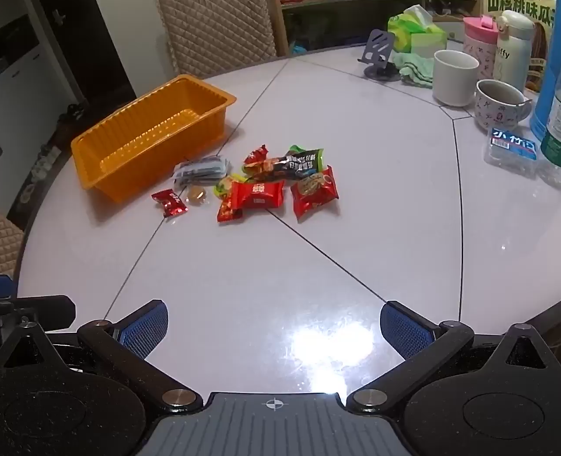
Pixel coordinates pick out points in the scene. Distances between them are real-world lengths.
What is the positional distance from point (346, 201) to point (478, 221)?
0.171 meters

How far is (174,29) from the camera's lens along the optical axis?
1.082m

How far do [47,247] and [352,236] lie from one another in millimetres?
482

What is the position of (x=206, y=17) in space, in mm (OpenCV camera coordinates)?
(-293, -836, 1077)

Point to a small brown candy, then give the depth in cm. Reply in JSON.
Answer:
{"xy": [196, 194], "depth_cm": 43.8}

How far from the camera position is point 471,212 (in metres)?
0.356

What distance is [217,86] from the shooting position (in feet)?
2.243

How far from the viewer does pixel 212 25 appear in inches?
43.52

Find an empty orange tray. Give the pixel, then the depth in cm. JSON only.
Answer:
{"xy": [83, 145], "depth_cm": 53.4}

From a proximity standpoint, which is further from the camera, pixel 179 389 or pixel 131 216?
pixel 131 216

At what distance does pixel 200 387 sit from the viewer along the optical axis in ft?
0.928

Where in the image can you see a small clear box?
(511, 150)

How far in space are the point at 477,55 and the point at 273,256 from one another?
53.3cm

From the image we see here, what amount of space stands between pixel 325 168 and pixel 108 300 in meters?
0.340

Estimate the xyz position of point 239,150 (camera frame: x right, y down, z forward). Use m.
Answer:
(-0.065, -0.124, 0.506)

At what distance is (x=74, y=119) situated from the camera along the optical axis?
2.494 meters

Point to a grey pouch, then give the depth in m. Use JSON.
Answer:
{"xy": [200, 169], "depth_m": 0.452}

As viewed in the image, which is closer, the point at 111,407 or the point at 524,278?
the point at 111,407

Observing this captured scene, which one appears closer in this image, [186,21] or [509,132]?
[509,132]

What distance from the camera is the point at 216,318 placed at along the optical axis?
1.080 ft

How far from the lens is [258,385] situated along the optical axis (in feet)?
0.910
